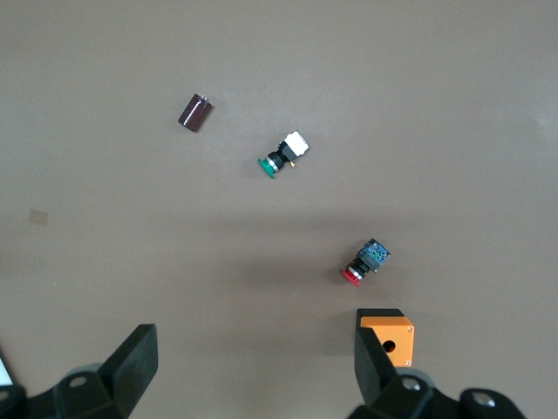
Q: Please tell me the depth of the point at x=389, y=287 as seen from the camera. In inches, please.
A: 22.8 in
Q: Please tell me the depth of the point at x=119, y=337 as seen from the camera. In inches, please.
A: 23.3 in
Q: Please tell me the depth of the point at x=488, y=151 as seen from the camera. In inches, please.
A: 21.4 in
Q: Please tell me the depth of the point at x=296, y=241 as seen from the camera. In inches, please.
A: 22.3 in
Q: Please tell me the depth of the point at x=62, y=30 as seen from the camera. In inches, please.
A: 20.4 in
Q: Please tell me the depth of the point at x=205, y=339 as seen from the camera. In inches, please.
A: 23.4 in
